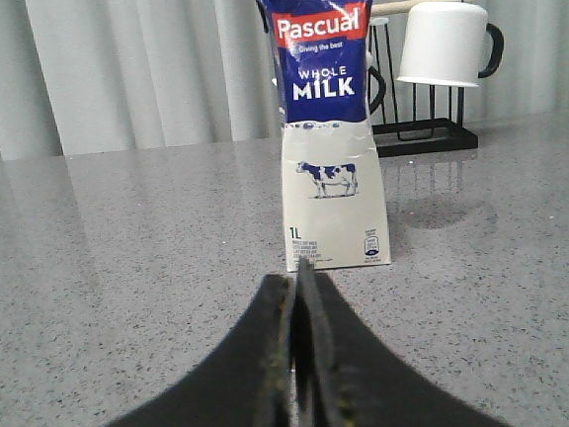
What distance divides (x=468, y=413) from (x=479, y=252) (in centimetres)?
31.1

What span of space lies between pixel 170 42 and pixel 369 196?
537 millimetres

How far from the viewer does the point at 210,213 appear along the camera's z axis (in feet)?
1.598

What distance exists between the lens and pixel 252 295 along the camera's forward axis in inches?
12.95

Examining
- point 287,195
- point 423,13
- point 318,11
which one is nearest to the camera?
point 318,11

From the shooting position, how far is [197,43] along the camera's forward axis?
0.748m

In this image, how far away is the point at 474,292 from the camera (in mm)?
302

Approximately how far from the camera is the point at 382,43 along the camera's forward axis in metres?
0.627

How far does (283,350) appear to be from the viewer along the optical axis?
0.079m

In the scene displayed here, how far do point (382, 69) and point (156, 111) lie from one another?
0.366m

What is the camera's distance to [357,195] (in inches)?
12.51

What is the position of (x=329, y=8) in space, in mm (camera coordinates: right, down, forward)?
(26, -119, 278)

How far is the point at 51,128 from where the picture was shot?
0.805 meters

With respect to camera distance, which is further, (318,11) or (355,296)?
(355,296)

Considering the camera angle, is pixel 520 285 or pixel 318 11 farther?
pixel 520 285

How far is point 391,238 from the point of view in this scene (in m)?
0.385

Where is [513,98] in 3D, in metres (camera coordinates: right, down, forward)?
(0.359, -0.181, 0.752)

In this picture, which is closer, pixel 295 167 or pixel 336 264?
pixel 295 167

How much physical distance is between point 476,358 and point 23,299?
307 mm

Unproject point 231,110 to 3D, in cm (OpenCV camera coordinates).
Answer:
(-8.5, -16.7, 77.8)

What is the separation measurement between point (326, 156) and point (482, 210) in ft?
0.620

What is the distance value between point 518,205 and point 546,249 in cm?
8.7

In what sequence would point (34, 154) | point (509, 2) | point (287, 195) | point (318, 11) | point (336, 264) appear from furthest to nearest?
point (34, 154)
point (509, 2)
point (336, 264)
point (287, 195)
point (318, 11)
